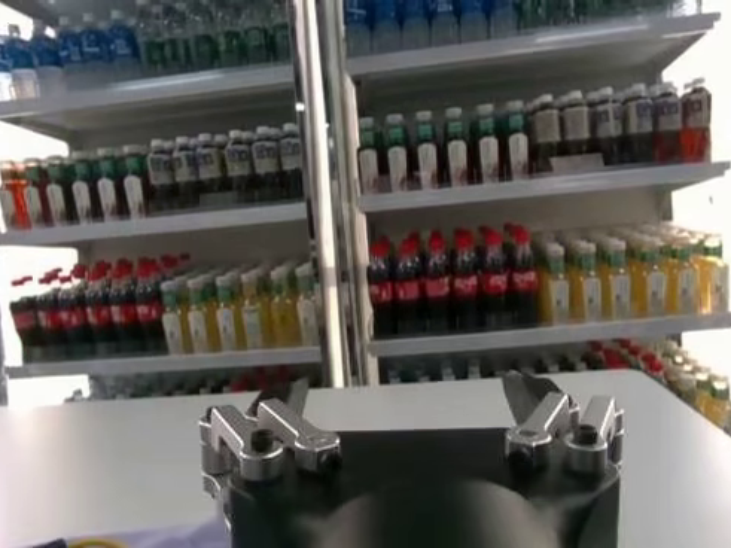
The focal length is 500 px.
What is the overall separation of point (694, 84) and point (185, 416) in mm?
1258

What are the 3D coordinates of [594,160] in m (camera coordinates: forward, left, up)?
(1.155, -0.552, 0.274)

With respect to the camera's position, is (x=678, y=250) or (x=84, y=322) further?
(x=84, y=322)

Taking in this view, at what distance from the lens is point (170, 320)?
1313 millimetres

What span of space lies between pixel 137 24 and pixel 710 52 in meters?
1.574

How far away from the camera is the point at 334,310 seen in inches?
44.23

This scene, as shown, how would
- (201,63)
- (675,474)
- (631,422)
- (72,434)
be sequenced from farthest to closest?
(201,63) → (72,434) → (631,422) → (675,474)

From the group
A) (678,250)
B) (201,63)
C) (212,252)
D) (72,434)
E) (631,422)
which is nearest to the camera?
(631,422)

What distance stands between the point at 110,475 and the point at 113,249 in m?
1.312

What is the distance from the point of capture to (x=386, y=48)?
4.103ft

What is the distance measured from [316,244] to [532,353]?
0.698 m

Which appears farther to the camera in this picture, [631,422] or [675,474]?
[631,422]

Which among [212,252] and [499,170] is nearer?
[499,170]

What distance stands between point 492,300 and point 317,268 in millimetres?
426

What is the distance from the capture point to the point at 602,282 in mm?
1141

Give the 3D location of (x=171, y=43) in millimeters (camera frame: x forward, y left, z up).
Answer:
(1314, 500, 596)

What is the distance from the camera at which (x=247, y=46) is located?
1292 mm

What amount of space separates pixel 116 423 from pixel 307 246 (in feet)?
3.111

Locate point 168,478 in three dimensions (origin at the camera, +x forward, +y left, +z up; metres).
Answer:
(0.496, 0.194, -0.203)

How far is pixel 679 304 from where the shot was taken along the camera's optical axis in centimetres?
111.3

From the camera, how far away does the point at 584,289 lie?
1138mm

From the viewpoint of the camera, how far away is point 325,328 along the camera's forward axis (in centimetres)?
112.9

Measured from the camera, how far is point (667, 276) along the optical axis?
1109 mm
